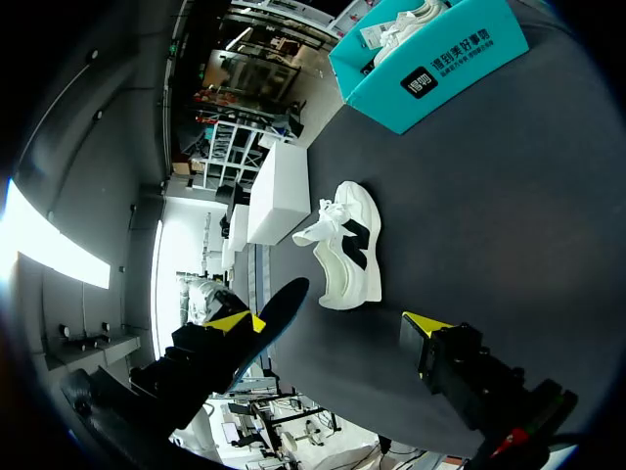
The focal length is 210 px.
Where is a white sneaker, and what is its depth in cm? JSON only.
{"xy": [346, 230], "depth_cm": 41.0}
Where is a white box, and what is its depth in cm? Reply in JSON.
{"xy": [279, 196], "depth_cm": 64.8}
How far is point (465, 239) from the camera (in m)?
0.269
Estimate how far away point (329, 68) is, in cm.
257.8
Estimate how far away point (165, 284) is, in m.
3.506
